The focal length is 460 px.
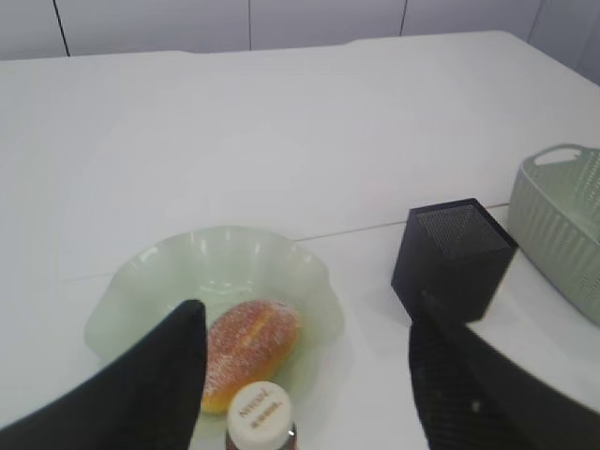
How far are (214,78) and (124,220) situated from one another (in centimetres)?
41.1

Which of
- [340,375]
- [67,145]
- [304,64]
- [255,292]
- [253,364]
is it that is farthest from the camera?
[304,64]

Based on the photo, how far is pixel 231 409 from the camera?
0.742 feet

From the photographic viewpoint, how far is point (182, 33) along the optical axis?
1051 millimetres

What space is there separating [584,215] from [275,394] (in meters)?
0.534

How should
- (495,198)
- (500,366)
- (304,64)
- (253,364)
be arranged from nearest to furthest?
(500,366)
(253,364)
(495,198)
(304,64)

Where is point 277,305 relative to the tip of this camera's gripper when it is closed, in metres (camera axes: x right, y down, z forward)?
(-0.023, 0.055, 0.296)

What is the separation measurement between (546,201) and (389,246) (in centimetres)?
17.1

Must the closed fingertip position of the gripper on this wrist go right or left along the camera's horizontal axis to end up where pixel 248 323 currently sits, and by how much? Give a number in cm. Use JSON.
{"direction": "left", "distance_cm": 4.5}

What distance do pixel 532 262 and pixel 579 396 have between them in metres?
0.158

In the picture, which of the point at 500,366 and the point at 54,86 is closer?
the point at 500,366

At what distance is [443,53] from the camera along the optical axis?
1.012 m

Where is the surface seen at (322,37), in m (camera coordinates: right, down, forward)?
(0.053, -0.430, 1.164)

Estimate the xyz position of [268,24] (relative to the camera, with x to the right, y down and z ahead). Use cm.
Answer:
(-7.7, -43.9, 110.6)

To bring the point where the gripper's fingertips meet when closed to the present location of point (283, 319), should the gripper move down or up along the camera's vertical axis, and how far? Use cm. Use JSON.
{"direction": "down", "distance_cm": 6.3}

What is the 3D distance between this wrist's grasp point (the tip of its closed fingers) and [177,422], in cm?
3.9

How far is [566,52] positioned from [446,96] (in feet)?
1.808

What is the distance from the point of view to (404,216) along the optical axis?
593 mm

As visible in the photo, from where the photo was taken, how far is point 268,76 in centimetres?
89.2

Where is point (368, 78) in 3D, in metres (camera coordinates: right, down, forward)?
(0.133, -0.256, 0.906)

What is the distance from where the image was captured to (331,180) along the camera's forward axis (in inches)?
25.44

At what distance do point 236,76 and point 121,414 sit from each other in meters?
0.871

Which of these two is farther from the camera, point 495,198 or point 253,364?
point 495,198

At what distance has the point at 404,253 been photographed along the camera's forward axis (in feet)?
1.498

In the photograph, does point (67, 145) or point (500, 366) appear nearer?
point (500, 366)

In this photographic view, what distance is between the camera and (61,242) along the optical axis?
535 millimetres

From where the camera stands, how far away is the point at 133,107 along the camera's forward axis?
780 mm
